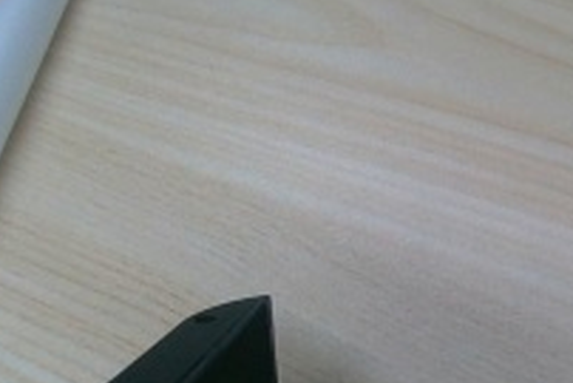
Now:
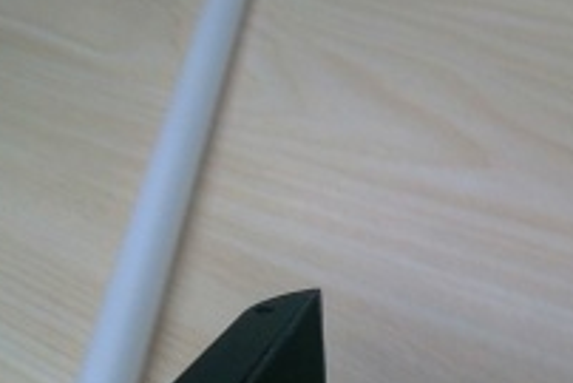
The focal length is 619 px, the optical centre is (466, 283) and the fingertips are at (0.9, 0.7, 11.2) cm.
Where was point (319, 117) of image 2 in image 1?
out of view
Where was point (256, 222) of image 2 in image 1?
[113, 101]
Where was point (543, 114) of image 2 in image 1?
out of view
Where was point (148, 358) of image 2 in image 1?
out of view
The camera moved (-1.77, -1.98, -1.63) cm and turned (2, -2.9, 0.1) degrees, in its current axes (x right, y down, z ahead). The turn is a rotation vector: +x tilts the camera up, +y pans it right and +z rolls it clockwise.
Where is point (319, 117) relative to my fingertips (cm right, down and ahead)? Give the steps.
Match in image 1: out of view, so can't triangulate
Depth by eye ≈ 17.5 cm
Right of the camera = (x − centre x) × depth / focal length = (319 − 466) × 17.5 / 619 = -4.2 cm
Down from the camera = (y − centre y) × depth / focal length = (117 − 283) × 17.5 / 619 = -4.7 cm
Offset = (right, down, depth) − fingertips = (-4.2, -4.7, 17.5) − (0.9, 0.7, 11.2) = (-5.1, -5.4, 6.3) cm
Between the fingers? no
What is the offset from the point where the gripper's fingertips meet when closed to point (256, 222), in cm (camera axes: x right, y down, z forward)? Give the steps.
Match in image 1: (113, 101)
Lens distortion: small
With the camera's turn undone = (113, 101) rotated by (-2, 2.9, -0.1) degrees = (156, 129)
Disparity in x = 156 − 256 = -100 px
Pixels from centre = 156 − 466 = -310 px
Depth = (focal length × move right − pixels from centre × move ahead) / disparity = (619 × (-1.77) − (-310) × (-1.63)) / (-100) = (-1095.63 − 505.3) / (-100) = -1600.93 / (-100) = 16.0 cm
Right of the camera = (x − centre x) × depth / focal length = (256 − 466) × 16.0 / 619 = -5.4 cm
Down from the camera = (y − centre y) × depth / focal length = (222 − 283) × 16.0 / 619 = -1.6 cm
Offset = (right, down, depth) − fingertips = (-5.4, -1.6, 16.0) − (0.9, 0.7, 11.2) = (-6.3, -2.3, 4.8) cm
Between the fingers? no
